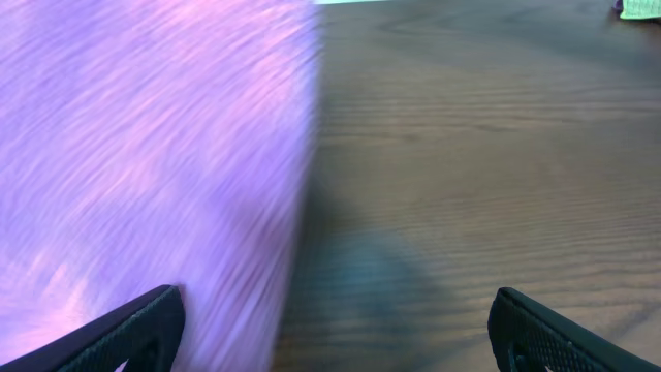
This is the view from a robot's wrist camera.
<question>Camera distance of the spot at pixel (573, 304)?
[A] 21.8 cm [B] 10.6 cm</question>
<answer>[A] 21.8 cm</answer>
<question>From the camera's point of view, is the spot at pixel (510, 152) more than 22 cm away?
[A] Yes [B] No</question>
<answer>[A] Yes</answer>
<question>What's the distance from my viewpoint to the spot at pixel (422, 63)?
[A] 21.9 cm [B] 42.1 cm [C] 5.9 cm [D] 11.4 cm</question>
<answer>[B] 42.1 cm</answer>
<question>Which is further off, the spot at pixel (627, 153) or the spot at pixel (306, 329)?
[A] the spot at pixel (306, 329) [B] the spot at pixel (627, 153)</question>
<answer>[B] the spot at pixel (627, 153)</answer>
